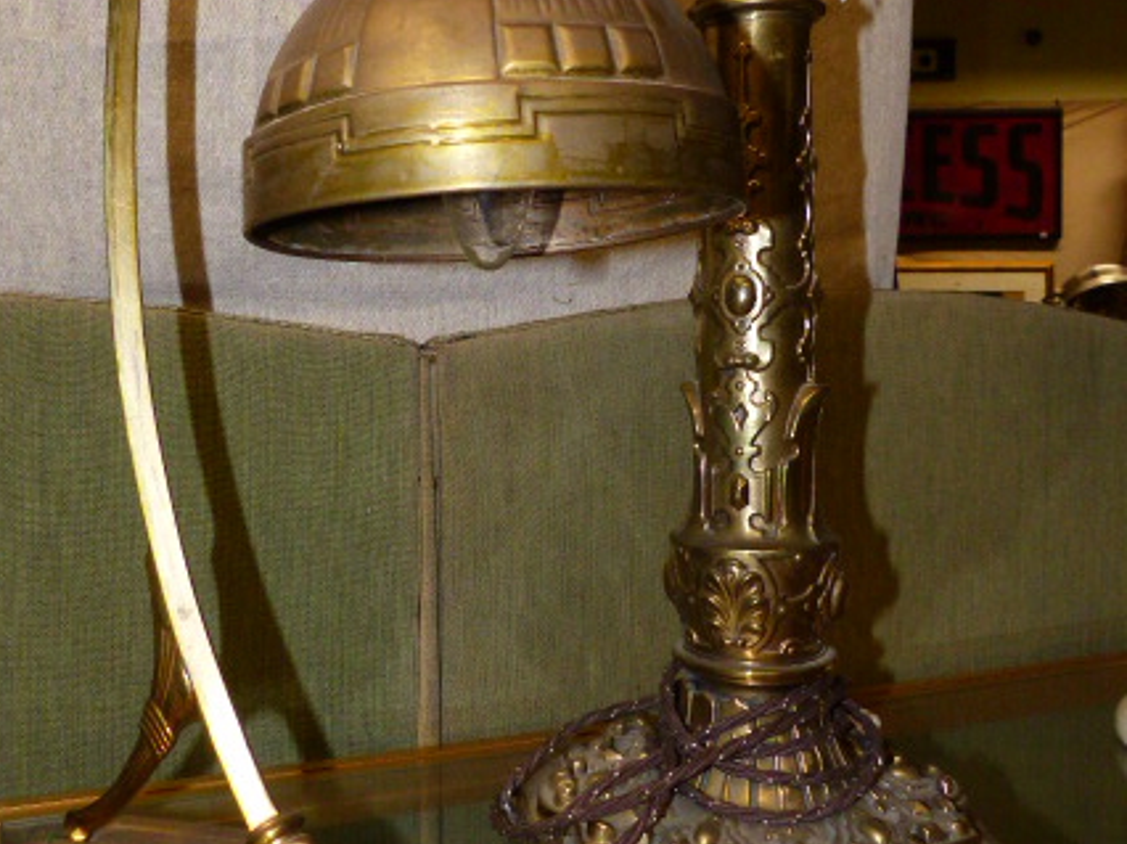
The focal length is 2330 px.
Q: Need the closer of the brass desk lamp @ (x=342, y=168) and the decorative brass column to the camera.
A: That would be the brass desk lamp.
